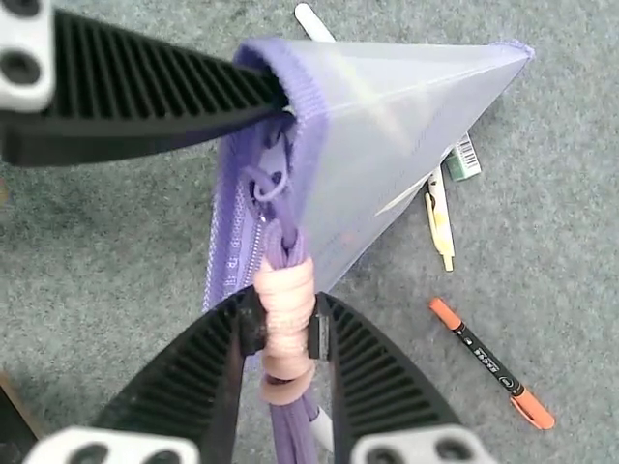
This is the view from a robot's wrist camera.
| estimated depth of the white pen @ (311,21) | 302 millimetres |
| distance from camera to the barcode tag @ (464,159) | 317 millimetres |
| depth separation the point at (10,28) to the point at (595,323) | 291 millimetres |
| viewer distance to the point at (449,187) | 331 millimetres |
| camera depth of the point at (310,110) | 114 millimetres |
